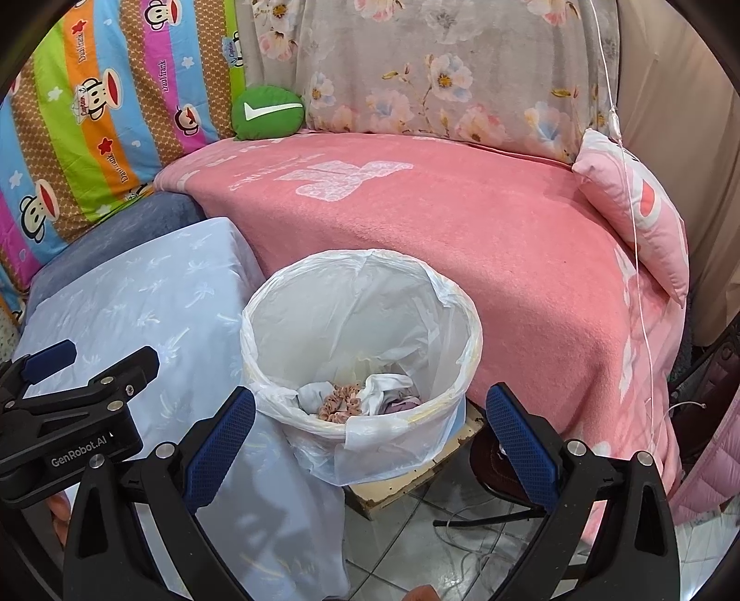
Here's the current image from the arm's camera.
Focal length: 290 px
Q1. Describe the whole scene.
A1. A gripper with dark blue pads is held in front of a round bin lined with a white plastic bag, with a few small crumpled fabric items inside. Around it are surfaces covered in pink and light blue cloth, with a colorful striped monkey-print fabric and a floral fabric hanging behind. A grey tiled floor shows at the bottom.

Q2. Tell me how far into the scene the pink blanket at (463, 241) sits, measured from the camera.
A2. 34.7 centimetres or so.

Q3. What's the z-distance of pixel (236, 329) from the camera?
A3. Somewhere near 29.3 centimetres.

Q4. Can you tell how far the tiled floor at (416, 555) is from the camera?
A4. The depth is 61.7 centimetres.

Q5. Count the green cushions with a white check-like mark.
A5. There is one.

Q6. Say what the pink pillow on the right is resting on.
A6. The pink blanket.

